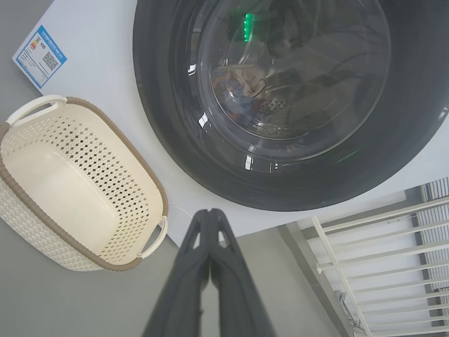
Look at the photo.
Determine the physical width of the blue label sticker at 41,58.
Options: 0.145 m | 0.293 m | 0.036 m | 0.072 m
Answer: 0.072 m
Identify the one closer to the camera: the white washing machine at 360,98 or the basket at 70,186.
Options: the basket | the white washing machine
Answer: the white washing machine
